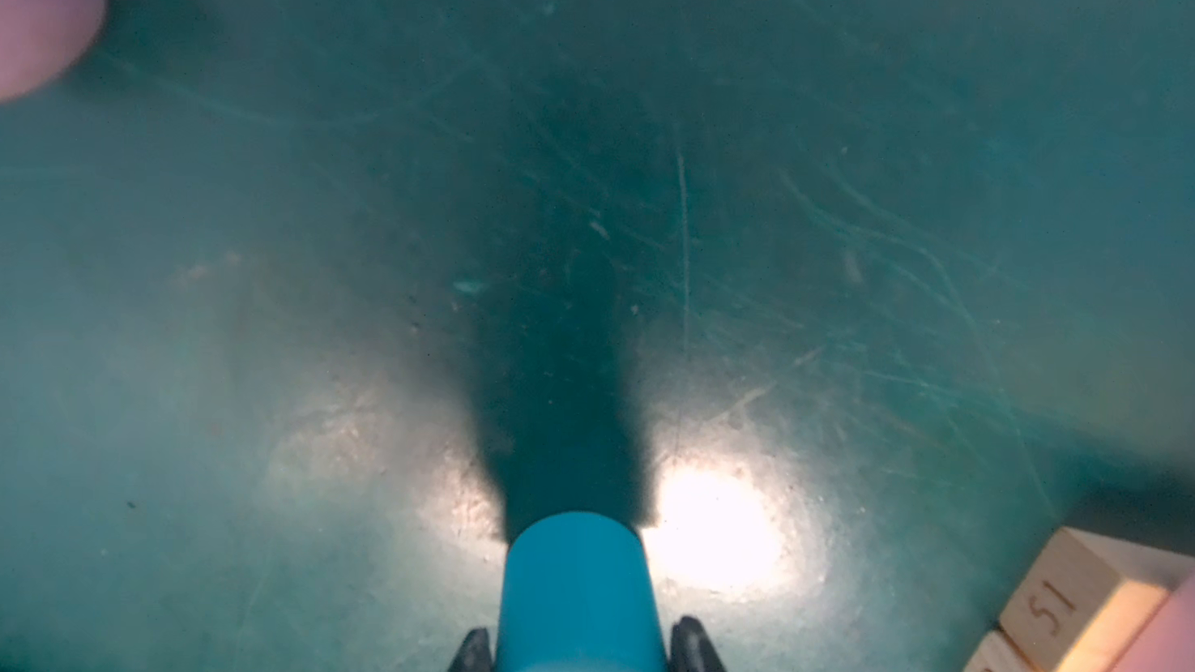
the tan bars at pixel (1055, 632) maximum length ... 0.030 metres
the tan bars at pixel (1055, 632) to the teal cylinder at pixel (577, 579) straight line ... 0.097 metres
